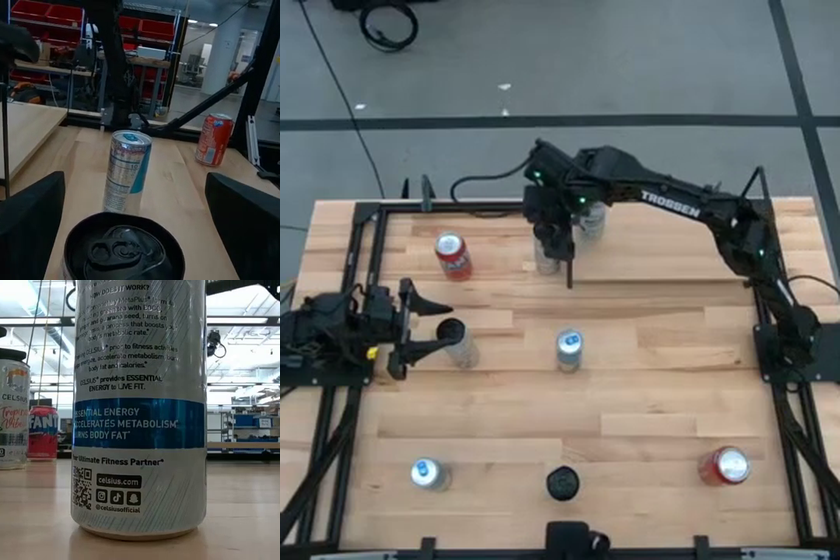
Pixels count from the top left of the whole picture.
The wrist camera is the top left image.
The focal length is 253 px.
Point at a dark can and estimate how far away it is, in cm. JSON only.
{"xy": [123, 250], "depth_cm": 11.4}
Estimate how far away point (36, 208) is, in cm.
7.3
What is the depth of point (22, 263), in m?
0.066
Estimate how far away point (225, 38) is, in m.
4.196
